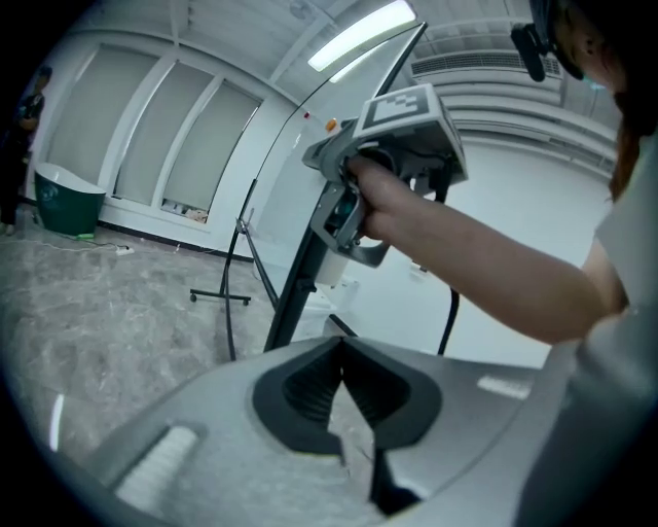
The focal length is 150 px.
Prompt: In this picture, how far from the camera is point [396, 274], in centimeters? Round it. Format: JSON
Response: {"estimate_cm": 139}

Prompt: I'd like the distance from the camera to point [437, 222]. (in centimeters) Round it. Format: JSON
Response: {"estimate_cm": 10}

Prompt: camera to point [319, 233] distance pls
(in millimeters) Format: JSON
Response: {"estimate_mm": 146}

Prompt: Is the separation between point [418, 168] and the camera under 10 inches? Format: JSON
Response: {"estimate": true}

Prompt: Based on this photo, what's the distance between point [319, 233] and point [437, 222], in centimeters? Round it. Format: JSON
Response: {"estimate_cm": 10}

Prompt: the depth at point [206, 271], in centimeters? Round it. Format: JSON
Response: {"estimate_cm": 152}

